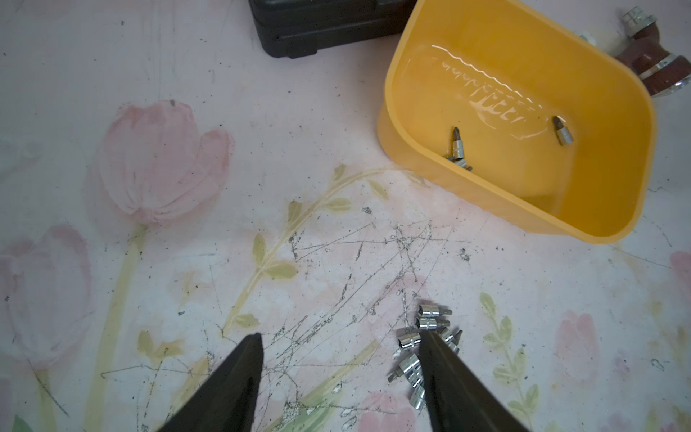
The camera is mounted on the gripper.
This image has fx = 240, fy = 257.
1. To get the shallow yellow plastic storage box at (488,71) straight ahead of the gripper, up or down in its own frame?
Go up.
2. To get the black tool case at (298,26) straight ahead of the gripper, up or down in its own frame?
The gripper should go up.
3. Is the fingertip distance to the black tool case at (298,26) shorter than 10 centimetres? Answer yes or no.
No.
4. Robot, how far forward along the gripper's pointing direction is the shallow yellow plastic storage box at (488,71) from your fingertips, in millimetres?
Close to 244 millimetres.
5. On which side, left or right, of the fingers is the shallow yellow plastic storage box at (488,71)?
Right, as far as I can tell.
